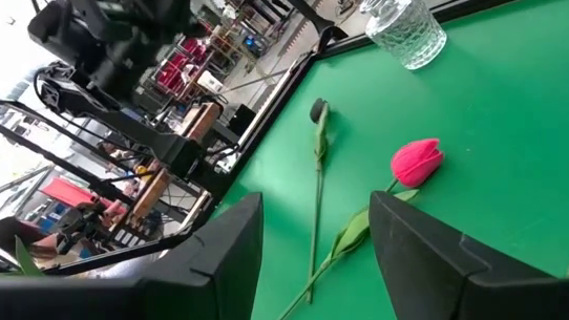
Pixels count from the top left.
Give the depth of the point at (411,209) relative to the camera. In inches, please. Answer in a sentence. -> The point at (411,209) appears at a camera distance of 3.5 inches.
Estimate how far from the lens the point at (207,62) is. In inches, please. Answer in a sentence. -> The depth of the point at (207,62) is 184.3 inches.
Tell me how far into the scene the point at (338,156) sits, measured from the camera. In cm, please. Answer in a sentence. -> The point at (338,156) appears at a camera distance of 46.5 centimetres.
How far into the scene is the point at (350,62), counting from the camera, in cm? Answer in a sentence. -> In this image, the depth of the point at (350,62) is roughly 63.5 centimetres.
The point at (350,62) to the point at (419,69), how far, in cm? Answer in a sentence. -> Measured in 3D, the distance from the point at (350,62) to the point at (419,69) is 22.3 centimetres.
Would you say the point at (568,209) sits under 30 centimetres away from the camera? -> yes
